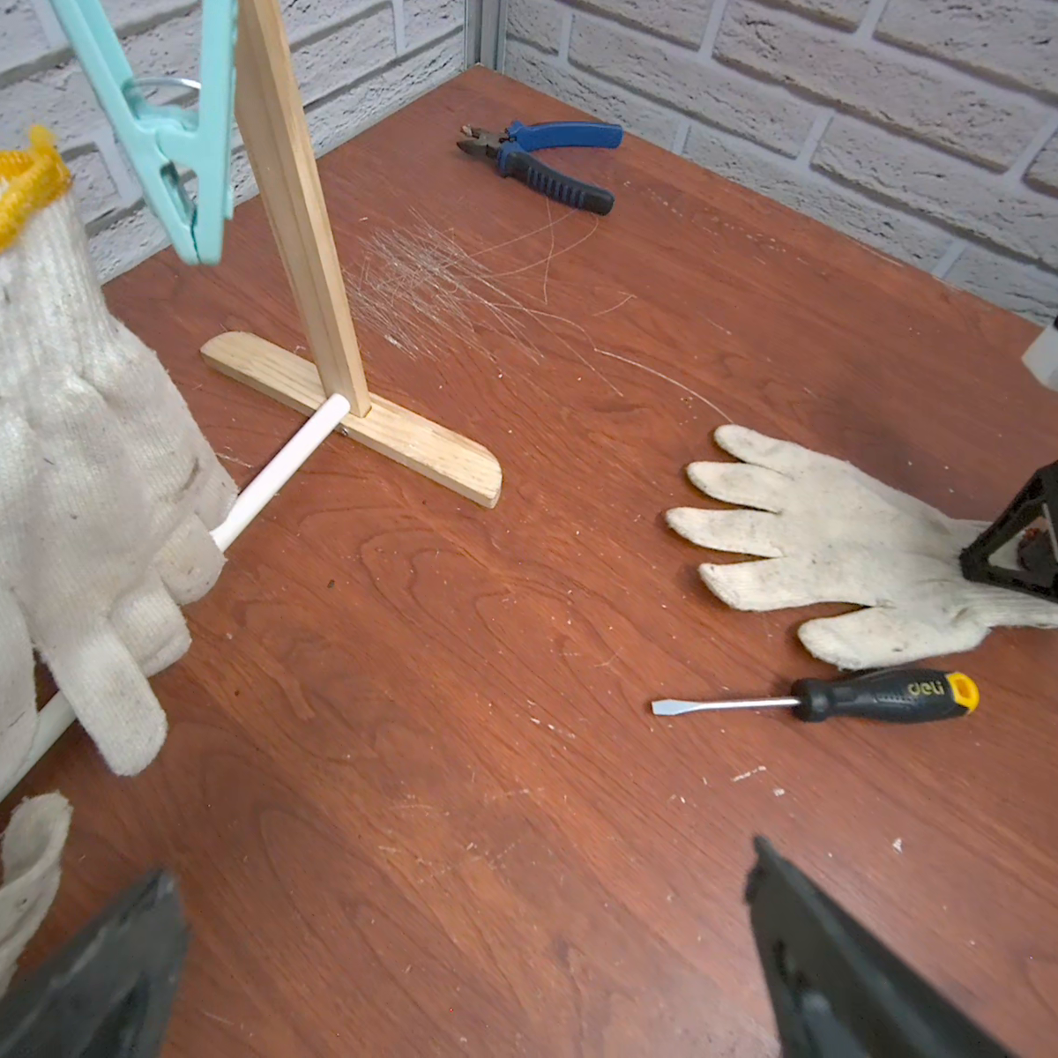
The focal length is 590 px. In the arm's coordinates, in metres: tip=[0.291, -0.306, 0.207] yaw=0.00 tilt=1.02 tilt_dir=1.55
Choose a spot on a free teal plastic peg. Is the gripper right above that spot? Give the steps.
Free teal plastic peg: pixel (160, 138)
Spot straight below the gripper: (459, 919)
Gap right in the image ≈ -0.086 m
Gap up in the image ≈ 0.169 m
Image right, in the arm's axes = (cos(yaw), sin(yaw)) = (cos(0.00), sin(0.00)) = (1.000, 0.000)
Image up, in the arm's axes = (-sin(yaw), cos(yaw)) = (0.000, 1.000)
Move = gap right · image right + gap up · image up = -0.086 · (1.000, 0.000) + 0.169 · (0.000, 1.000) = (-0.086, 0.169) m
Goal = tip + move = (0.291, -0.306) + (-0.086, 0.169) = (0.205, -0.137) m
Length of the move = √((-0.086)² + 0.169²) = 0.190 m
Lined up (within 0.02 m)? 0.190 ≥ 0.02, so no
